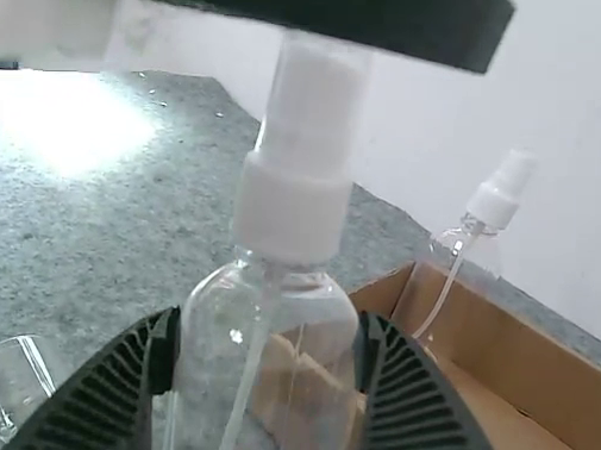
Query: Is the width of the white cap @ [494, 202] shorter than 3.7 centimetres?
Result: Yes.
Query: Tell me whether the box @ [555, 417] needs to go down or up in the image to reach the bottle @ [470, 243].
Result: Up.
Query: Compared to the box @ [555, 417], is the white cap @ [494, 202] down or up on screen?
Result: Up.
